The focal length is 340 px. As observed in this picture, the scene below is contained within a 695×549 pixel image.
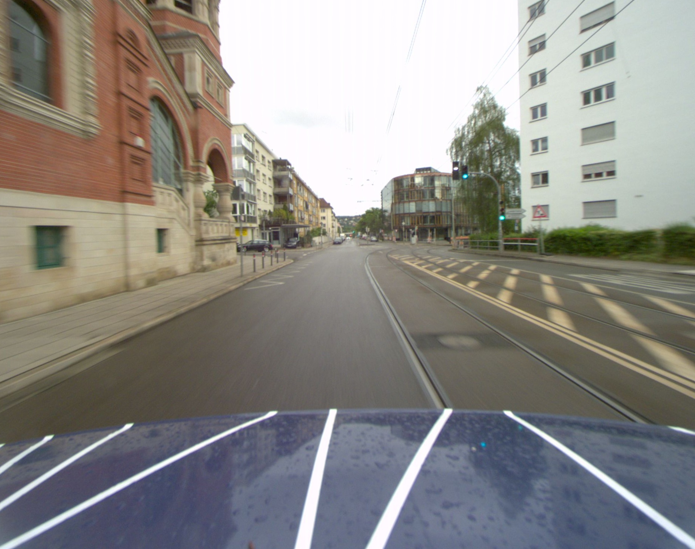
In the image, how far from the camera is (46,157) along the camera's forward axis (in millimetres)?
7085

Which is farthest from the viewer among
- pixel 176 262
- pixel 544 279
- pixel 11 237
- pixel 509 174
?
pixel 509 174

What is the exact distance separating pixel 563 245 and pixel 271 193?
142ft

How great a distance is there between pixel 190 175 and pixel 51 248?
737cm

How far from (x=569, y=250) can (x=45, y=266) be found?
23.4 m

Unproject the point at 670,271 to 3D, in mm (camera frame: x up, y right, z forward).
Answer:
(190, 11802, 13062)

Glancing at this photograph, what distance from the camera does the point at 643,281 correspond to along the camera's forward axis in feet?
39.6

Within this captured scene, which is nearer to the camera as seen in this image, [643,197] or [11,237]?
[11,237]

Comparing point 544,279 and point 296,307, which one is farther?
point 544,279

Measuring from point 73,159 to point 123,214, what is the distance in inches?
79.0

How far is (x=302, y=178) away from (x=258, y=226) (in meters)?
27.4

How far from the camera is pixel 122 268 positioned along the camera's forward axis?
31.9 ft

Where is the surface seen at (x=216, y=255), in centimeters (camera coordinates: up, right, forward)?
(99, -646, 1640)

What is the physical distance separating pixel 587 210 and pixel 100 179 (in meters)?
30.2

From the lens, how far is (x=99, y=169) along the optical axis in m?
8.69

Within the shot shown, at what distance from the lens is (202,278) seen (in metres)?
13.9

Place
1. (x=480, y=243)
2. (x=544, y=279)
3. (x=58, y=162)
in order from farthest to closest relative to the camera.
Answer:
1. (x=480, y=243)
2. (x=544, y=279)
3. (x=58, y=162)

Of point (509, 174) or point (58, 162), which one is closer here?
point (58, 162)

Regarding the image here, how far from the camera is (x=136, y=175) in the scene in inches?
403

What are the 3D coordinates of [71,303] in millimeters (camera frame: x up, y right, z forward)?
(-670, -6619, 7961)

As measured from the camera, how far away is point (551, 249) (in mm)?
21600

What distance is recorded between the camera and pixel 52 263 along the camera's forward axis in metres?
7.69

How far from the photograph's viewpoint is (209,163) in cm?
1780
